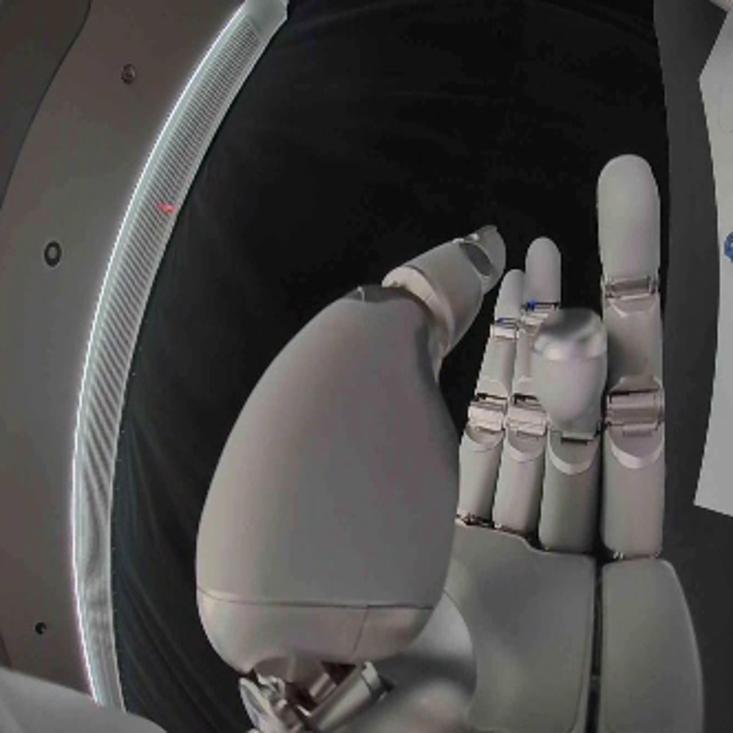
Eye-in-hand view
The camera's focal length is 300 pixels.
When the spot at pixel (226, 100) and the spot at pixel (550, 65) are compared by distance to the camera, the closer is the spot at pixel (550, 65).
The z-distance from the camera to the spot at pixel (469, 153) is 22.9 in.
The spot at pixel (325, 285) sits 27.2 in from the camera.
Relative to the camera, the spot at pixel (363, 186) sits at a depth of 26.8 in.
The estimated depth of the spot at pixel (628, 60) from the camera is 16.1 in.
The camera sees the spot at pixel (433, 78) at a depth of 24.8 in.
From the spot at pixel (325, 285) to the spot at pixel (469, 153) it is 16.0 in.
